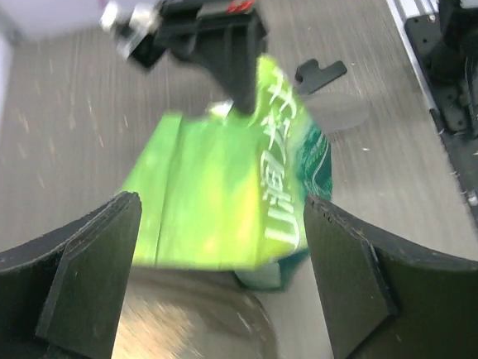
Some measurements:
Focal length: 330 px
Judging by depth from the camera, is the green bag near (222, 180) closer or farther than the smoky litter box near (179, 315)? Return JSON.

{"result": "closer"}

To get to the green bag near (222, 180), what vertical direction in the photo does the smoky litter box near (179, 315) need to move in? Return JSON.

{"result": "up"}

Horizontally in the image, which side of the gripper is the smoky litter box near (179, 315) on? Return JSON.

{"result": "left"}

